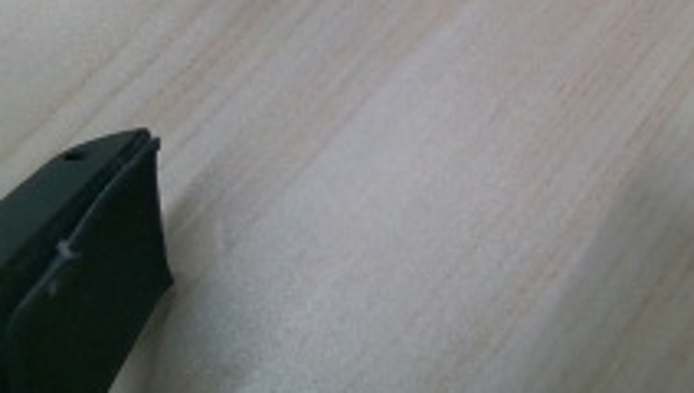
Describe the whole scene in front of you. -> A pale surface with a streaked, wood-like grain running diagonally fills most of the view. A black gripper finger comes in from the left edge, and there are soft shadows near it and toward the right. No separate objects can be seen on the surface.
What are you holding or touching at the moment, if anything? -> Nothing that can be seen
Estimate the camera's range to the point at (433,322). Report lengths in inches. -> 4.0 inches
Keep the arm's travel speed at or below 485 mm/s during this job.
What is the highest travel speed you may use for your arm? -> 485 mm/s
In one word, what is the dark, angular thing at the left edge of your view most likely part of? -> Gripper
